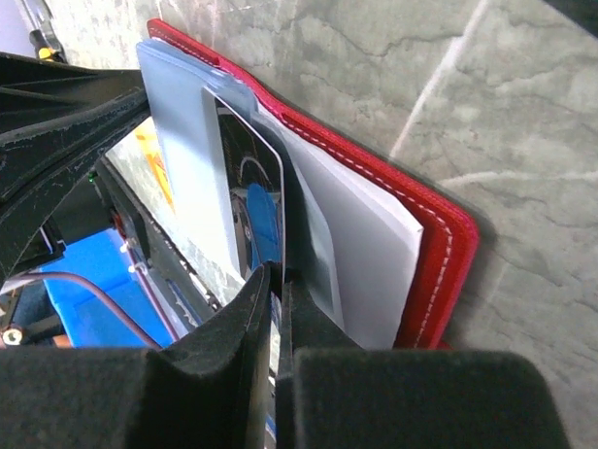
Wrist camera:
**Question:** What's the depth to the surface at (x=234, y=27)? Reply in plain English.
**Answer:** The surface at (x=234, y=27) appears at a camera distance of 125 mm.

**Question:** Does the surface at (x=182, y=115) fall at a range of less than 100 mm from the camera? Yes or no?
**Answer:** no

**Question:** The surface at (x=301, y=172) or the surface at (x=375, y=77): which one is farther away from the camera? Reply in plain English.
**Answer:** Out of the surface at (x=301, y=172) and the surface at (x=375, y=77), the one further from the camera is the surface at (x=301, y=172).

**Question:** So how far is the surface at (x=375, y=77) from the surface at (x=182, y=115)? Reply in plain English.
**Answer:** Going straight from the surface at (x=375, y=77) to the surface at (x=182, y=115) covers 90 mm.

